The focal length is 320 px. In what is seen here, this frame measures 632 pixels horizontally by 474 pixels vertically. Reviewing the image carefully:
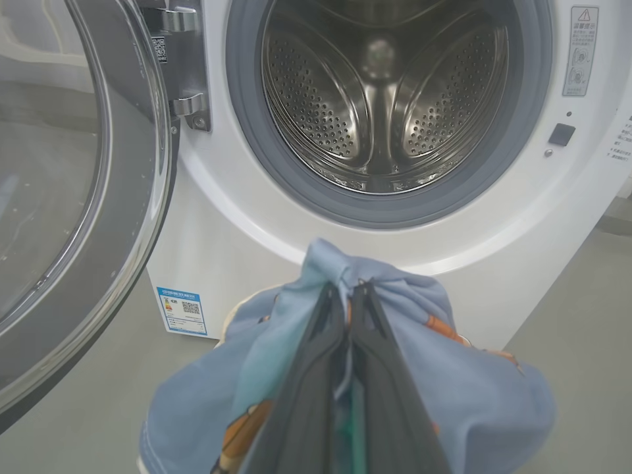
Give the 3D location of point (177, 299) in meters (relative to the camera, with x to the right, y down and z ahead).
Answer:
(-0.208, 0.096, 0.525)

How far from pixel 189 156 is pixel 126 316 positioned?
0.382m

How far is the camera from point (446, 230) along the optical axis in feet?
1.334

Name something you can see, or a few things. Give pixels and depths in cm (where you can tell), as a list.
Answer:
- clothes [482, 395]
- grey gasket [528, 99]: 29.9 cm
- washing machine [252, 218]: 43.6 cm
- door [35, 198]

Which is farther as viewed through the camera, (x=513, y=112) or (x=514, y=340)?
(x=514, y=340)

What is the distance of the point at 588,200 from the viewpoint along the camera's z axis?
336mm

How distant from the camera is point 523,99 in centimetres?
30.1

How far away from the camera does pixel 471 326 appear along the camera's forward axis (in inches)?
19.03

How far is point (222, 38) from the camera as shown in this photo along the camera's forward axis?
31.0 centimetres

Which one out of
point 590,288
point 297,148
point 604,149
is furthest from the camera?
point 590,288

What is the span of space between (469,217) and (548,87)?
164 mm

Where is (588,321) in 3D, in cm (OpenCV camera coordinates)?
(66.5, 20.9, 71.5)

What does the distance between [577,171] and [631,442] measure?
0.538 metres

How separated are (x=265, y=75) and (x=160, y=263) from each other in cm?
29.5

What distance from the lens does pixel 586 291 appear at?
80.4cm

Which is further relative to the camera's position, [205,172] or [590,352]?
[590,352]

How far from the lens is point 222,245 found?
0.449 meters

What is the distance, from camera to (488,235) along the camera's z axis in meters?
0.396
